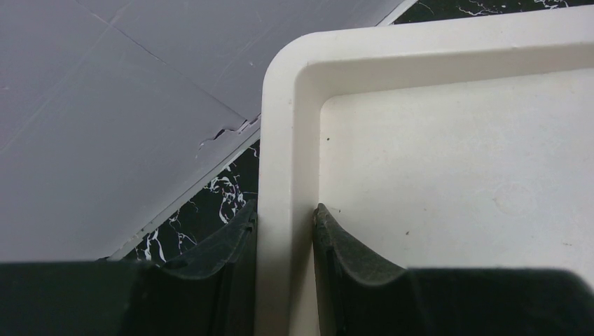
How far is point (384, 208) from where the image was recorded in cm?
13.9

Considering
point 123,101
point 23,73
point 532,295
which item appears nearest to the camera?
point 532,295

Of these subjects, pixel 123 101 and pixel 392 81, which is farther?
pixel 123 101

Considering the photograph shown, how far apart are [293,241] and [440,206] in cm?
6.8

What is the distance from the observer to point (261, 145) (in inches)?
4.91

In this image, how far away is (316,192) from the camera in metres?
0.15

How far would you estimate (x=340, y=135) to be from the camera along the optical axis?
15.1 cm

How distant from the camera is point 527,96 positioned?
0.13m

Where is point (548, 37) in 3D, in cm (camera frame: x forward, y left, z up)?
(11.3, -9.7, 5.1)

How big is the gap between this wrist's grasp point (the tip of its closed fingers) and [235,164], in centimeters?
31.6

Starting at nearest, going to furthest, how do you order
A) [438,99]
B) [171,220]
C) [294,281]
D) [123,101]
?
[294,281]
[438,99]
[123,101]
[171,220]

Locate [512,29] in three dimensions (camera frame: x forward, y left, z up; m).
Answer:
(0.115, -0.085, 0.055)

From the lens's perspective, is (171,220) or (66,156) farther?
(171,220)

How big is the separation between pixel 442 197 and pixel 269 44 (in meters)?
0.28

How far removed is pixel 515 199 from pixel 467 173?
21 mm

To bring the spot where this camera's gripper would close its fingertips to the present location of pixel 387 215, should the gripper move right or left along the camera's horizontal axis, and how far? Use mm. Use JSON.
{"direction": "right", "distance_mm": 46}

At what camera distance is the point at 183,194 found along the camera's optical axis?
479 mm

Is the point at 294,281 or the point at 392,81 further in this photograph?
the point at 392,81

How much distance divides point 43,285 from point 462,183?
0.465 ft

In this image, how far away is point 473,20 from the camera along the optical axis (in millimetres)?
119

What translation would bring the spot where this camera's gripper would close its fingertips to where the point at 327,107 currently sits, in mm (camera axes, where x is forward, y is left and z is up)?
(5, -21, 50)

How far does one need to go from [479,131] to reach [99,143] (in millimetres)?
356

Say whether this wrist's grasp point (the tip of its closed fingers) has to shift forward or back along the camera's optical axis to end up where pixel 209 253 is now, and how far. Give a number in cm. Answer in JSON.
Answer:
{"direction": "back", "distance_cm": 6.6}

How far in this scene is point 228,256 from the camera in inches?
3.19

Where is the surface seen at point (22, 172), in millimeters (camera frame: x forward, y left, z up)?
(302, 273, -1)

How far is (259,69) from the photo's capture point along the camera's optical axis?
36.9 centimetres
